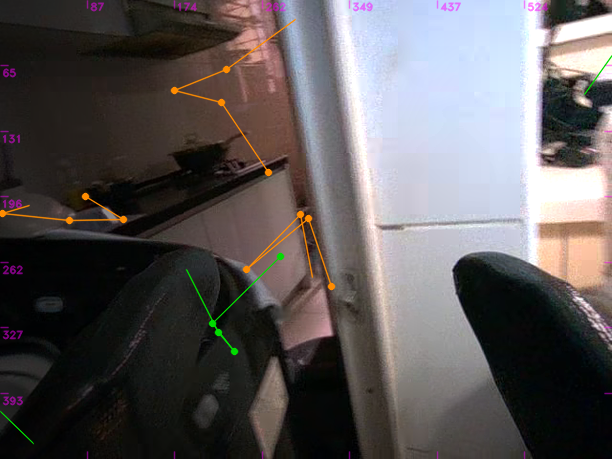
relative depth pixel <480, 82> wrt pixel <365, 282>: -72 mm
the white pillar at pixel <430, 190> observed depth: 311 mm
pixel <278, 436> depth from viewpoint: 302 mm
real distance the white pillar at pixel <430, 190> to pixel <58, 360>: 290 mm
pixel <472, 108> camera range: 284 mm
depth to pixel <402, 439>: 402 mm
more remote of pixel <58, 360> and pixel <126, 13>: Pixel <126, 13>
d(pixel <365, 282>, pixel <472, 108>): 166 mm
